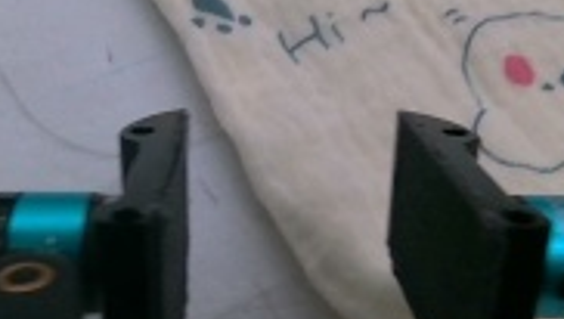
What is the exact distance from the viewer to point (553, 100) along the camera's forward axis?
15.4 centimetres

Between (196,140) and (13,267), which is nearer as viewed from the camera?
(13,267)

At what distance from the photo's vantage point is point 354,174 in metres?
0.116

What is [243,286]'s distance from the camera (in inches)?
4.67

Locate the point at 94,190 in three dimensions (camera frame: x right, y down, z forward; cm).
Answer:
(-3.5, 0.6, 12.3)

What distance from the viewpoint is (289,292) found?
11.9cm

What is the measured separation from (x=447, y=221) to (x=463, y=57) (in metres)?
0.083

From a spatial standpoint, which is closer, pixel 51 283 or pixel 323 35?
pixel 51 283

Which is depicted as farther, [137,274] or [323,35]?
[323,35]

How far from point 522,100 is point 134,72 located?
0.085 m

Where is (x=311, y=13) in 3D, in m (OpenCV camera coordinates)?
(0.006, -0.033, 0.153)

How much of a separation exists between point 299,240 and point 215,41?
48 mm

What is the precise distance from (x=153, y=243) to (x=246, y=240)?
52mm

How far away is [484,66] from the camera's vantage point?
0.156 meters

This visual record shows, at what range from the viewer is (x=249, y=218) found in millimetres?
125

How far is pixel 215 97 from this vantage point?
0.133 meters

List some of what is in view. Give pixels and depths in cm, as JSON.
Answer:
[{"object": "cloth", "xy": [562, 10], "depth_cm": 17.3}]

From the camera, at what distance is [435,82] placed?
0.479 ft
